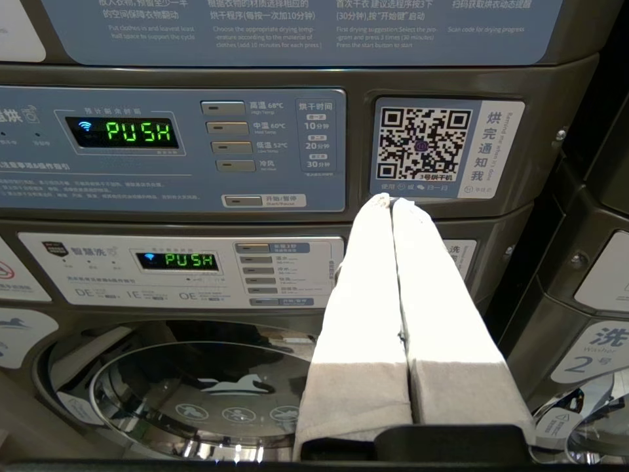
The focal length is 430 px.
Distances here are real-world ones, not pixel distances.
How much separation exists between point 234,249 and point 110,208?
10.1 centimetres

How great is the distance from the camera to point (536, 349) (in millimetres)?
516

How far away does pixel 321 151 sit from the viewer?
0.303m

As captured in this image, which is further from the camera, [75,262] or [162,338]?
[162,338]

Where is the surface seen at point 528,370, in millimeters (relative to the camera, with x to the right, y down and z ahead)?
(285, 178, 550)

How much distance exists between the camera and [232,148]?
0.995 ft

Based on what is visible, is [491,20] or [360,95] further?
[360,95]

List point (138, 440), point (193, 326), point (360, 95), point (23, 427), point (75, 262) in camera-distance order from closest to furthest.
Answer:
point (360, 95), point (75, 262), point (193, 326), point (138, 440), point (23, 427)

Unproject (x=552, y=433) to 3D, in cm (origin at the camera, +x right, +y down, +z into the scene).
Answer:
(38.2, 31.7, 65.5)

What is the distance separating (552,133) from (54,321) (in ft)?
1.744

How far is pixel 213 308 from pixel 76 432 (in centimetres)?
59.8

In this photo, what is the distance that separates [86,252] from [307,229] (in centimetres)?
20.2

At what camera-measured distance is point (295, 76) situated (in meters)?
0.264

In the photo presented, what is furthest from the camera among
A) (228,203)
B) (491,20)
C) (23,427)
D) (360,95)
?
(23,427)

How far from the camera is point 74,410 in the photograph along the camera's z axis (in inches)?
28.04

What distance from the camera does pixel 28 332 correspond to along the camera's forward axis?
1.749 feet

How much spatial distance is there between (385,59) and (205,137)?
129mm

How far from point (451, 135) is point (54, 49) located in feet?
0.823

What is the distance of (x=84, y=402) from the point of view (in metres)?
0.683

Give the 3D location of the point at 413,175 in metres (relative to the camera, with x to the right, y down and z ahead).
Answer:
(0.075, -0.046, 0.323)

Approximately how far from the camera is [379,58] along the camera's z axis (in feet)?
0.835

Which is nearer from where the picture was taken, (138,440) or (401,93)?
(401,93)

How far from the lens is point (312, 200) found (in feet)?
1.105
